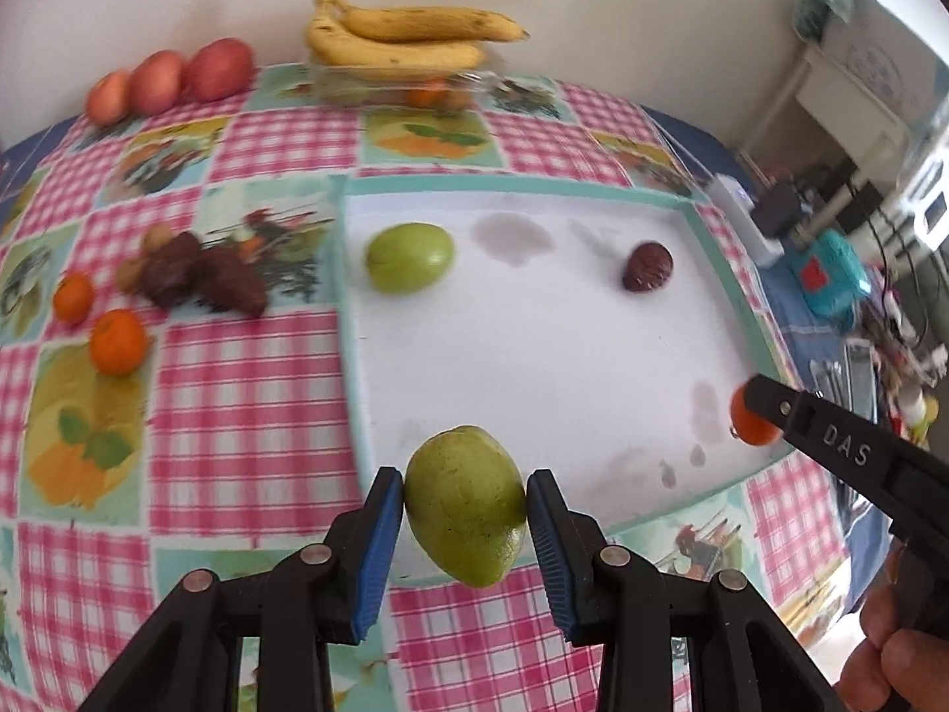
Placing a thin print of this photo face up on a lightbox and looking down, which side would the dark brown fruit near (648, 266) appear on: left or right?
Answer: right
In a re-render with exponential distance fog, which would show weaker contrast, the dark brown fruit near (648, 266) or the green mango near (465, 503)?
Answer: the dark brown fruit
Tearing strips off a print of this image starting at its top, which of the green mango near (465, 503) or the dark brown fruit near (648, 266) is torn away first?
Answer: the dark brown fruit
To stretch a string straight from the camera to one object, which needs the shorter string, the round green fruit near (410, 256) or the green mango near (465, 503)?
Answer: the green mango
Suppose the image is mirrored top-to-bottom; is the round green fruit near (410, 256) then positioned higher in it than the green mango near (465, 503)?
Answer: no
